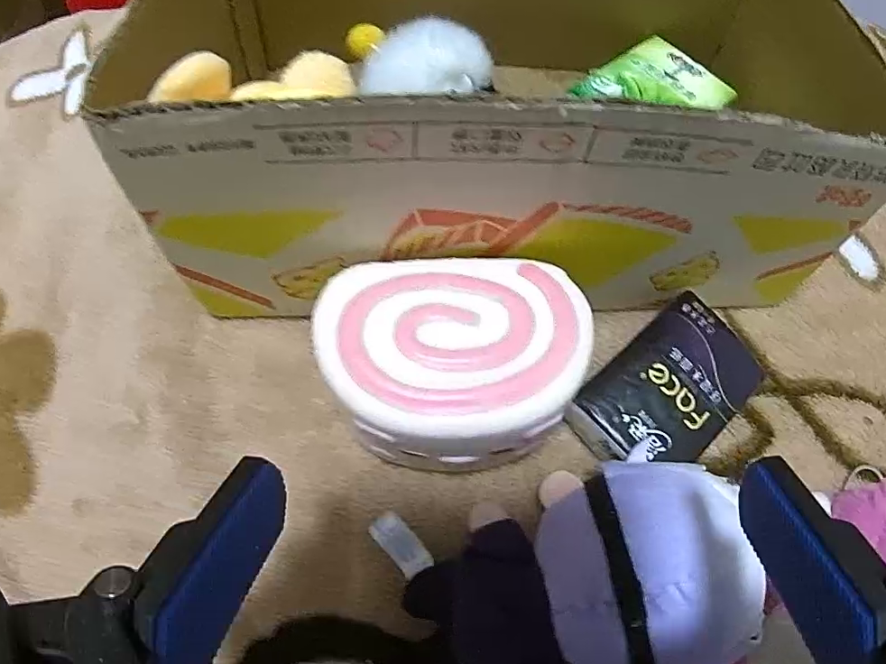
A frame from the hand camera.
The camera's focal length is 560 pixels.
Q: Can you see the open cardboard box? Return a boolean.
A: true
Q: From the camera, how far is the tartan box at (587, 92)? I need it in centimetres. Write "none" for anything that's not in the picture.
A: none
Q: Locate the black tissue pack and estimate the distance from the camera (centimetres). Write "none" for anything that's not in the picture.
A: (664, 388), 18 cm
Q: depth from camera for the green pack
I need it in centimetres. Write "none" for anything that's not in the picture.
A: 23
Q: what is distance of the pink swirl roll cushion at (452, 355) to the camera
I need it in centimetres. Write "none" for anything that's not in the picture.
A: 14
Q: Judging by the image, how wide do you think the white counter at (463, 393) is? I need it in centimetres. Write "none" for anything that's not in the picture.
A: none
